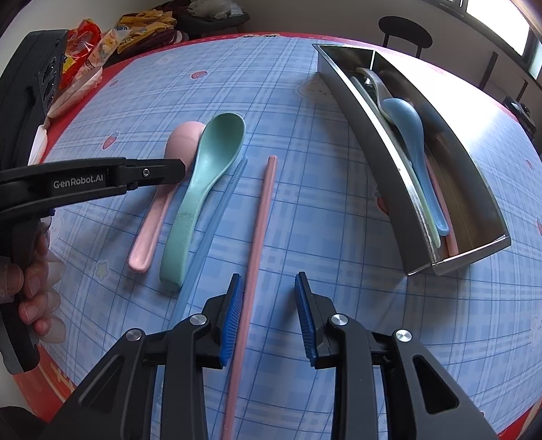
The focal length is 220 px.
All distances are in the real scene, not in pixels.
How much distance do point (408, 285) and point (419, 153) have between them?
11.1cm

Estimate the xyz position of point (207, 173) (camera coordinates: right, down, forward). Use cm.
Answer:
(-4.7, -3.4, 15.4)

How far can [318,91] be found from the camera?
0.710 feet

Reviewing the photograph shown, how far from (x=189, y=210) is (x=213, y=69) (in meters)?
0.26

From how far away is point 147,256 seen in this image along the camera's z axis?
0.13 meters

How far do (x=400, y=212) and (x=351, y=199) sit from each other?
0.04 m

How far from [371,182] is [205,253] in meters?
0.13

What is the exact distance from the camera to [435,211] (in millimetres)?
132

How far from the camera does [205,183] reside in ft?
0.48

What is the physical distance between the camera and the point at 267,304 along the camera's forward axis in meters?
0.12

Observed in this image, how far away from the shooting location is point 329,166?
6.55 inches

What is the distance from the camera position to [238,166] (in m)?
0.17

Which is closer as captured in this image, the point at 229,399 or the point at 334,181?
the point at 229,399

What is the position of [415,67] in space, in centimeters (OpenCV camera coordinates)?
(27.5, -29.1, 26.6)

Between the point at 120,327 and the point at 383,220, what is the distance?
21.0 cm

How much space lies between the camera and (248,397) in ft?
0.32

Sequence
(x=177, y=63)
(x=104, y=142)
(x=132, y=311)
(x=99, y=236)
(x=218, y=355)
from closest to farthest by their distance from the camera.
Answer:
1. (x=218, y=355)
2. (x=132, y=311)
3. (x=99, y=236)
4. (x=104, y=142)
5. (x=177, y=63)

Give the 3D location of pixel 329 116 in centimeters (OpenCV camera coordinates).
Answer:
(5.8, -10.3, 19.4)

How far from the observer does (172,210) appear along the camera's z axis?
15.8 cm

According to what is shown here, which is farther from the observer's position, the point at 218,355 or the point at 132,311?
the point at 132,311

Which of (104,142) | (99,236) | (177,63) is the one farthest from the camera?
(177,63)

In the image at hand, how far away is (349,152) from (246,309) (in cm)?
14.7
